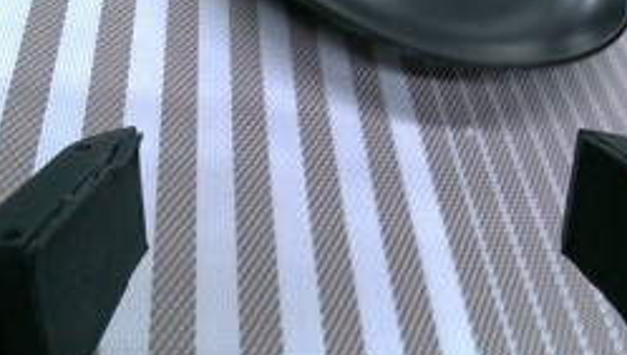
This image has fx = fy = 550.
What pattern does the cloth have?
Striped
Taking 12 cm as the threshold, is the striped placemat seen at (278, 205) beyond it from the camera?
yes
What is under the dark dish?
A woven mat or cloth
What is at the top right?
It is part of a dark, shiny, rounded dish, such as a plate or bowl.
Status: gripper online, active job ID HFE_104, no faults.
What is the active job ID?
The active job ID is HFE_104.
